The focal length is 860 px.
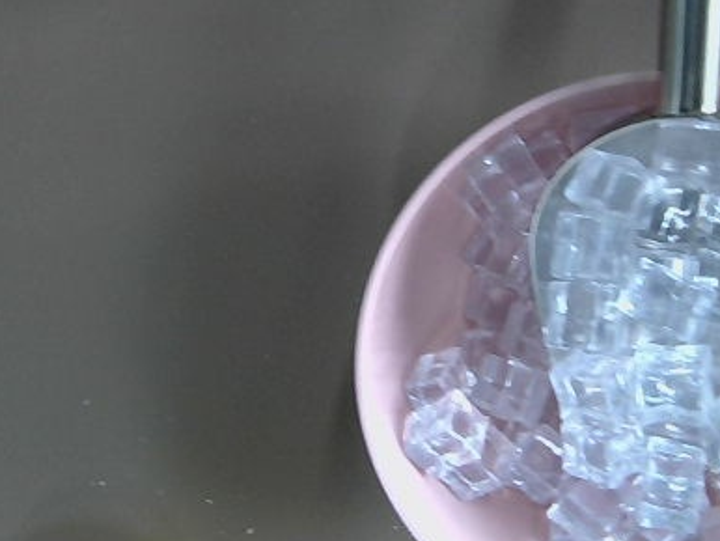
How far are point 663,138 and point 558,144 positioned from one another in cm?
4.4

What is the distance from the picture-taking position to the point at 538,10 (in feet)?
1.222

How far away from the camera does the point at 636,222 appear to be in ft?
0.969

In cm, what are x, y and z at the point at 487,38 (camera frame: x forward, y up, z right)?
(37.6, 10.3, 5.7)

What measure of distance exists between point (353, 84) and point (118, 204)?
122 mm

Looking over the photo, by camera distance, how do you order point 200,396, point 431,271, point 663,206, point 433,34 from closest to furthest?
point 663,206 < point 431,271 < point 433,34 < point 200,396

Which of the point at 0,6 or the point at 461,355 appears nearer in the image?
the point at 461,355

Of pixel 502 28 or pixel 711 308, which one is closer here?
pixel 711 308

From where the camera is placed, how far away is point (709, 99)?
0.261 meters

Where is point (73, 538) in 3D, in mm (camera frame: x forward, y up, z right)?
(424, -128, -137)

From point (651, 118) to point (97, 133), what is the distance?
247 millimetres

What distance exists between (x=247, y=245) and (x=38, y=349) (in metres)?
0.112

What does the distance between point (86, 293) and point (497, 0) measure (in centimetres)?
23.1

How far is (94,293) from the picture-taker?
1.336 feet

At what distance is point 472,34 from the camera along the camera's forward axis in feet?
1.234

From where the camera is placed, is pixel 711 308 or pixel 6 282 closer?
pixel 711 308

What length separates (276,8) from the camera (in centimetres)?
38.2

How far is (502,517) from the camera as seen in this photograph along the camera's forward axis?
13.86 inches

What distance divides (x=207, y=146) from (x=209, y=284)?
6.4cm

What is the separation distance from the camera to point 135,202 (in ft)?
1.311

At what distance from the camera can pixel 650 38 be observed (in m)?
0.370

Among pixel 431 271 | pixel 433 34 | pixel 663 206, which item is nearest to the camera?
pixel 663 206

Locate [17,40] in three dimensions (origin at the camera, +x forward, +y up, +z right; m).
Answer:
(0.394, 0.106, -0.157)
